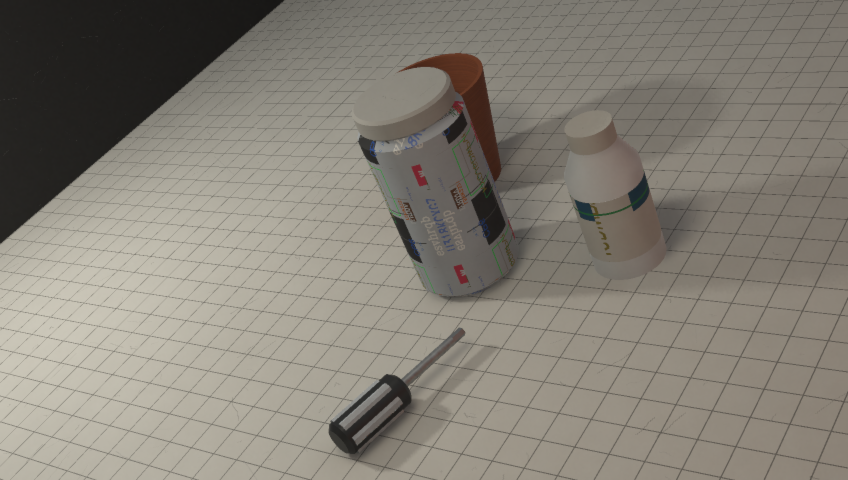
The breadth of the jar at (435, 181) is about 7.1 centimetres.
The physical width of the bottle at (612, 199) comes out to 4.8 centimetres.
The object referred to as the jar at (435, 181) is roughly 15.5 centimetres long.
